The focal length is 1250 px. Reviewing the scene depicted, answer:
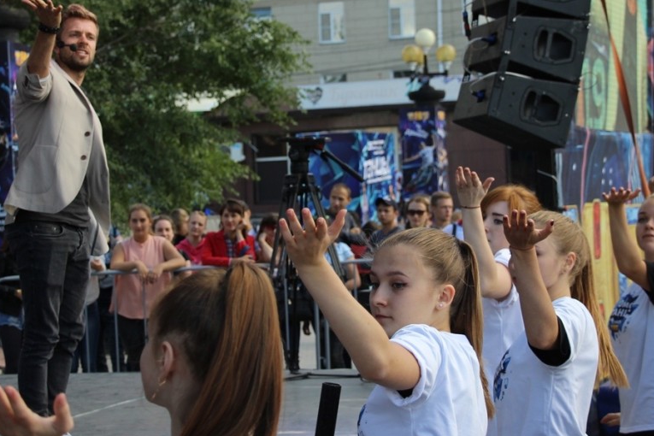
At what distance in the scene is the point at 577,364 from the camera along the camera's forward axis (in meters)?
3.79

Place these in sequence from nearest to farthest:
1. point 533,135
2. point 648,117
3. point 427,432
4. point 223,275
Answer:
point 223,275 → point 427,432 → point 533,135 → point 648,117

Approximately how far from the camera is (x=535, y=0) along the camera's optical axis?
27.0 ft

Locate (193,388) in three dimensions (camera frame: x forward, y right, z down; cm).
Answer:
(231, -25, 31)

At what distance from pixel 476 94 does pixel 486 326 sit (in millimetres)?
3740

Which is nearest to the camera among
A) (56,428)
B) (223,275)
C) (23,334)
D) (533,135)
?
(56,428)

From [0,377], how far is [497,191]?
4009 mm

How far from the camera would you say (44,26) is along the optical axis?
14.7 feet

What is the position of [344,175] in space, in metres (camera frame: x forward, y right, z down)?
(31.26, 0.42, -1.06)

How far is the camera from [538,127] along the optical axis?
27.1ft

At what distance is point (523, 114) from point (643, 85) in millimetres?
3457

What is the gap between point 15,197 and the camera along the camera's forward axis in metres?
4.82

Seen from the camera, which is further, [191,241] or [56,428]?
[191,241]

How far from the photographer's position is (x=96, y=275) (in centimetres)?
870

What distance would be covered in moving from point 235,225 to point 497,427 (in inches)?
286

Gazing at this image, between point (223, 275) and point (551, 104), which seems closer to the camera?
point (223, 275)

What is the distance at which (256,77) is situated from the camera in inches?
895

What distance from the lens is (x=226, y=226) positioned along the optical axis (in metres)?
11.1

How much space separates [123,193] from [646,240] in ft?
54.0

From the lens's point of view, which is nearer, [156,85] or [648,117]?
[648,117]

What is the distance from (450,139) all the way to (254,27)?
17994 millimetres

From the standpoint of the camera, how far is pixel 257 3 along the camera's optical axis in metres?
45.2

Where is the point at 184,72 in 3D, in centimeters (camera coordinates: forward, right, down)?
(2285, -262, -268)
